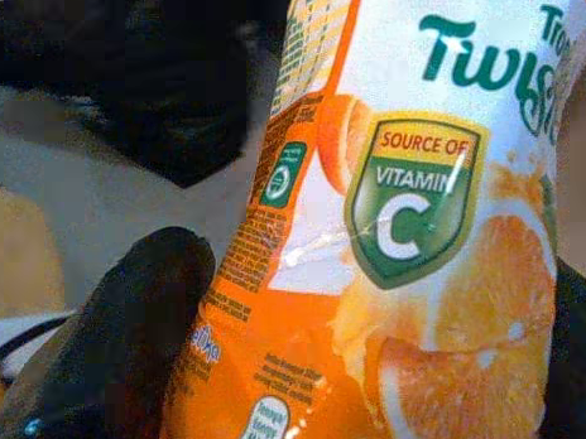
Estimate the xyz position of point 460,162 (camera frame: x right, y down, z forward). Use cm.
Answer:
(1.9, -0.7, 6.0)

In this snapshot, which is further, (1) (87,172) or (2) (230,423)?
(1) (87,172)

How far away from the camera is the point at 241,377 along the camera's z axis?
0.202 ft

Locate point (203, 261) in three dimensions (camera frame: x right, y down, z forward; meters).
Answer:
(-0.016, 0.007, 0.090)

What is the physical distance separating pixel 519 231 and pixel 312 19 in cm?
4.1

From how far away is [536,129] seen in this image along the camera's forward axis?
0.06 m

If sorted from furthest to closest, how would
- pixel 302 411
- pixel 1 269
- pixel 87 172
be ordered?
1. pixel 87 172
2. pixel 1 269
3. pixel 302 411

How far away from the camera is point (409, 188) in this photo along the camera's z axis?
60mm

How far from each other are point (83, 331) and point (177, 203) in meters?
0.85

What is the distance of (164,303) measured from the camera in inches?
2.96

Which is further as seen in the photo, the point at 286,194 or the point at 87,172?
the point at 87,172

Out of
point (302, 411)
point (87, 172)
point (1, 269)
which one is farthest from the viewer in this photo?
point (87, 172)

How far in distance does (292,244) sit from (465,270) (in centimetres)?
2.1

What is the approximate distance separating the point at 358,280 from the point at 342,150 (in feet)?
0.05

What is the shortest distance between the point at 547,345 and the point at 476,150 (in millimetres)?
25

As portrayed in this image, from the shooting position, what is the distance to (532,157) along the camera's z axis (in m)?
0.06

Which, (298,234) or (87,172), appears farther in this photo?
(87,172)

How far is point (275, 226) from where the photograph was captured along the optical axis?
6.6cm

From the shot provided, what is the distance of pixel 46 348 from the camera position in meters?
0.07

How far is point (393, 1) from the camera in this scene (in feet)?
0.21

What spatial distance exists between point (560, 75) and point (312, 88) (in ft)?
0.11

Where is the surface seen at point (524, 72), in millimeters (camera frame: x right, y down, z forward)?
(28, -18, 62)

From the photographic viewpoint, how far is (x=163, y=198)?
35.36 inches
